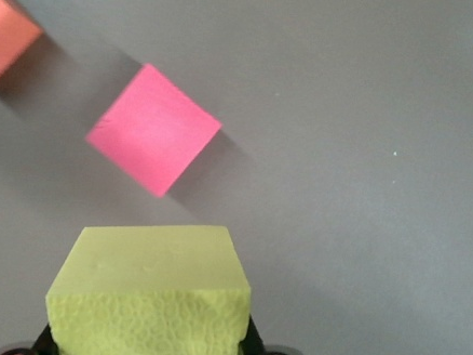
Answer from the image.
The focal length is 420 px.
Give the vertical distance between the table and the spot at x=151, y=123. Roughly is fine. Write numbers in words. sixty millimetres
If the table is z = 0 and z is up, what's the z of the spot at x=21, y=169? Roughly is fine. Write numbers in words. zero millimetres
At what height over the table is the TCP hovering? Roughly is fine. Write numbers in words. one hundred sixty-eight millimetres
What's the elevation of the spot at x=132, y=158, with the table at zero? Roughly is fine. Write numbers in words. fifty-nine millimetres
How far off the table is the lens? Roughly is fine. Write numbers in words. three hundred twenty-two millimetres
